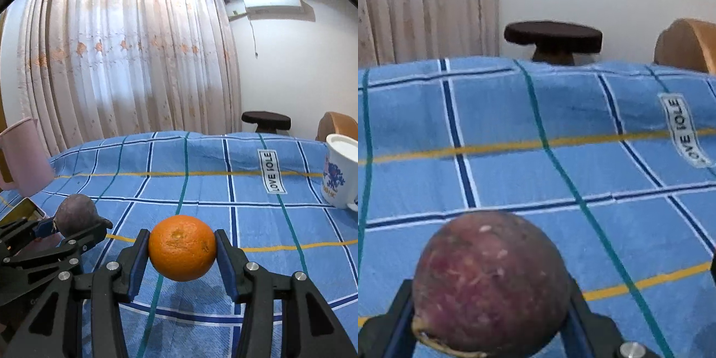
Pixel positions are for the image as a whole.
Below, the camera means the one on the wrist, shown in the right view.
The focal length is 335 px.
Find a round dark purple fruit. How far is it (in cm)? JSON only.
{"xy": [491, 286], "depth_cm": 8.3}
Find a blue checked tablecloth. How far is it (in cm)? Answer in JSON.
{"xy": [444, 168], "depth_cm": 27.1}
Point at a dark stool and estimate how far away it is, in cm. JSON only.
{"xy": [554, 40], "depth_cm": 174.8}
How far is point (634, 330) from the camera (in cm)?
15.3
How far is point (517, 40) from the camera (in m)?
1.799
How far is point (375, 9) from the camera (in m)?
1.159
